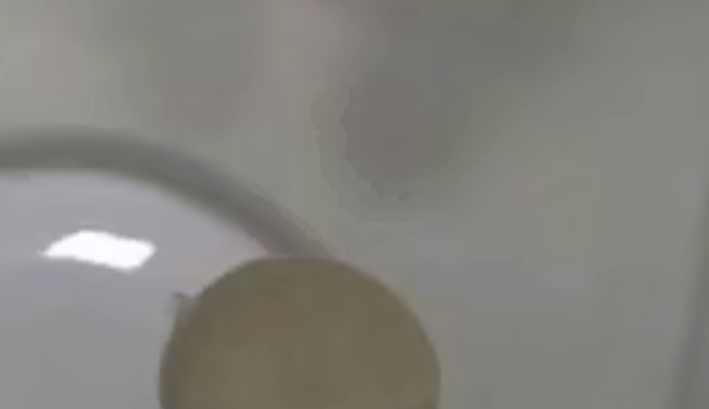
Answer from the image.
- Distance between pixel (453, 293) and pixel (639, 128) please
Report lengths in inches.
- 5.9 in
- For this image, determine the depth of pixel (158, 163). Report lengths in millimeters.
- 417 mm
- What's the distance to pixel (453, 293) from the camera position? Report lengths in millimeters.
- 471 mm
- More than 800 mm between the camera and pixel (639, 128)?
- No
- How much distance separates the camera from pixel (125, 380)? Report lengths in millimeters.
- 399 mm
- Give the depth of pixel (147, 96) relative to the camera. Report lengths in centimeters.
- 42.1 cm
